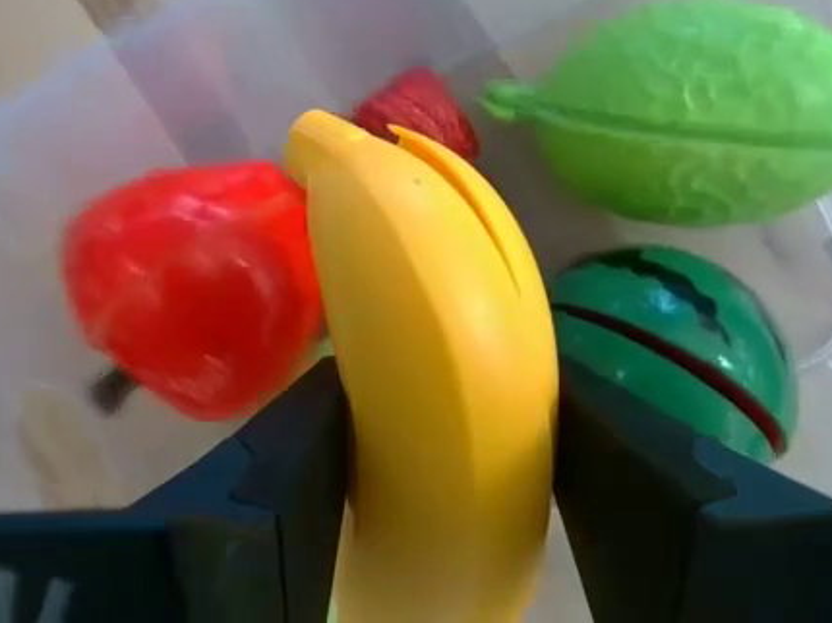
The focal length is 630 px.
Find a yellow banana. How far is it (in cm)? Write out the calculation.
Location: (438, 314)
Edge pixels: (339, 373), (557, 353)
Size in the image = √((557 - 339)² + (373 - 353)²) = 219 px
Physical size ≈ 3.0 cm
Depth = focal length · physical size / size in the image = 630 · 3.0 / 219 = 8.6 cm
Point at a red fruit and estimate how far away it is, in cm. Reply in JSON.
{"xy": [190, 285], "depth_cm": 12.2}
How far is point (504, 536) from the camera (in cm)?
8.4
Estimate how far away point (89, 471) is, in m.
0.19
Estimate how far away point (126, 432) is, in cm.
18.7
